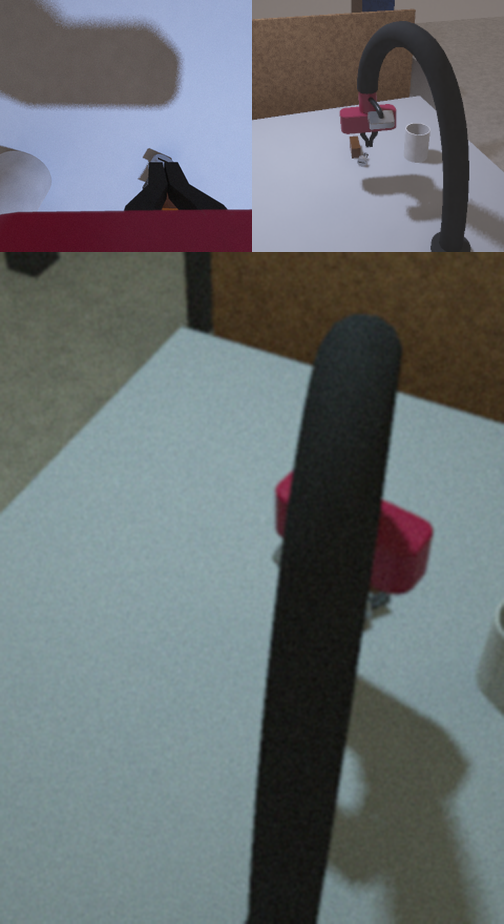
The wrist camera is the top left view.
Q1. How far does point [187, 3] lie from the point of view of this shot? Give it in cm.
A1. 19.3 centimeters

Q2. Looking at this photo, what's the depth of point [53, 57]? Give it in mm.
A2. 219 millimeters

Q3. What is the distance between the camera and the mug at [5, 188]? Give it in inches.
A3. 8.3 inches

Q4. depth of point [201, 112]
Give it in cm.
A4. 23.2 centimeters

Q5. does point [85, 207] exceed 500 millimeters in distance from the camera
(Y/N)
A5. N

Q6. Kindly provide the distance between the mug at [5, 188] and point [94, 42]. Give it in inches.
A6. 6.5 inches

